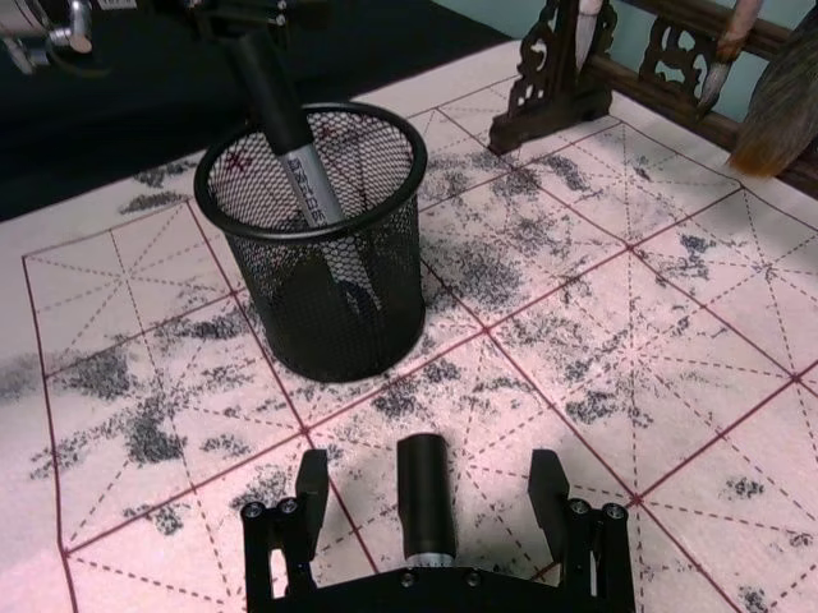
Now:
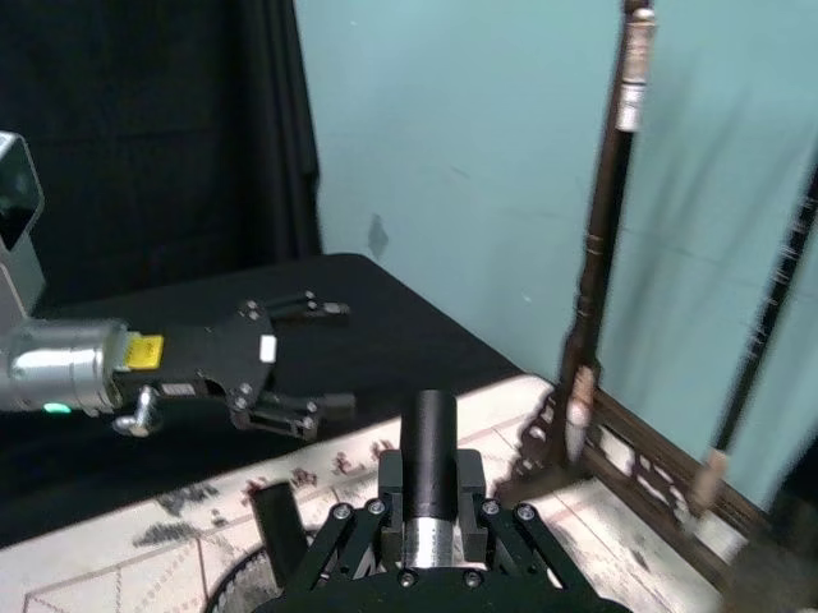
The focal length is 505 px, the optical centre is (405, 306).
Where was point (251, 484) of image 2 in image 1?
[231, 154]
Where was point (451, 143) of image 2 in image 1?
out of view
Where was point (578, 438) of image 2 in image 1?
[587, 33]
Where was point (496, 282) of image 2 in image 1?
out of view
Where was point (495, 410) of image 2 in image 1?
[487, 72]
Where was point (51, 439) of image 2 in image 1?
[0, 141]
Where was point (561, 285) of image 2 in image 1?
out of view
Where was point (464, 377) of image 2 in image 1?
[450, 48]
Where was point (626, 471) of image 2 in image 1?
[640, 66]
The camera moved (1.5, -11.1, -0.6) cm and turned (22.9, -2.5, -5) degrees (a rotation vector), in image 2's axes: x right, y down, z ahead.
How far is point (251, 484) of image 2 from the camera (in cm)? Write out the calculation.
Same point in image 1: (231, 154)
Lens distortion: small
With the camera's turn undone = (231, 154) rotated by (-22.9, 2.5, 5) degrees = (267, 348)
Shift in y = 348 − 484 = -136 px
Pixels from centre = 348 − 306 = 42 px
Depth = (focal length × move down − pixels from centre × move ahead) / shift = (505 × (-11.1) − 42 × (-0.6)) / (-136) = (-5605.5 − (-25.2)) / (-136) = -5580.3 / (-136) = 41.0 cm
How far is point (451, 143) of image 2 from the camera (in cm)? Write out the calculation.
Same point in image 1: out of view, so can't triangulate
Depth ≈ 57.9 cm
